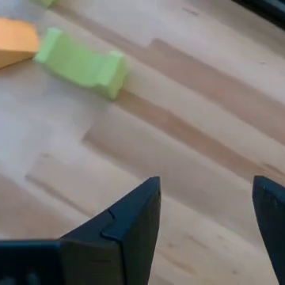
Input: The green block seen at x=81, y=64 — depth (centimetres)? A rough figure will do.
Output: Roughly 22 cm.
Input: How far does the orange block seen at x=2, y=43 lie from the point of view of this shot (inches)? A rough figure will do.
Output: Roughly 9 in.
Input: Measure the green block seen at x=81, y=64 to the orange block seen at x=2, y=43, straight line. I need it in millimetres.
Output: Roughly 59 mm.
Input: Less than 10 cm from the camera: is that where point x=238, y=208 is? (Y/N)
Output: N.
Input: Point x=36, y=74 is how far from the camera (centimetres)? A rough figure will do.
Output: Roughly 24 cm.
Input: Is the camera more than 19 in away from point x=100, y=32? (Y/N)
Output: N.
